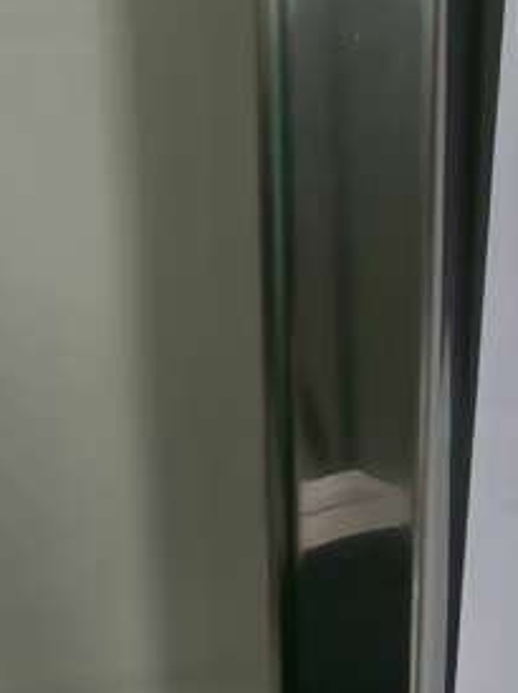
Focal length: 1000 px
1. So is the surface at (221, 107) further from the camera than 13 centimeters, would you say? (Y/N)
N.
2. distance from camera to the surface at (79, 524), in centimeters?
It's 9.5 centimeters away.
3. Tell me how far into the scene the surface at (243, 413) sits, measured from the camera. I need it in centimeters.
I'd estimate 9.5 centimeters.
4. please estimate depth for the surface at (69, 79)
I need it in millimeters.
Close to 86 millimeters.
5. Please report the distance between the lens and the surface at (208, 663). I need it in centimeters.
Somewhere near 10.1 centimeters.
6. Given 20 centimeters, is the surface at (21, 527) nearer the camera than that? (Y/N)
Y.
